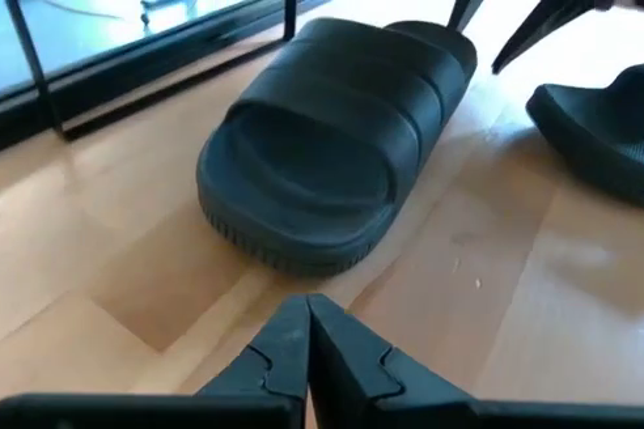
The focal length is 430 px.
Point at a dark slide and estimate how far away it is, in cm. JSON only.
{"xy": [610, 126], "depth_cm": 24.6}
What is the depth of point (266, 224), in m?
0.167
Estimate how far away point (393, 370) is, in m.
0.065
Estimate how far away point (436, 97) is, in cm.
20.0
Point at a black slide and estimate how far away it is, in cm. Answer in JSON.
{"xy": [320, 144], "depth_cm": 18.2}
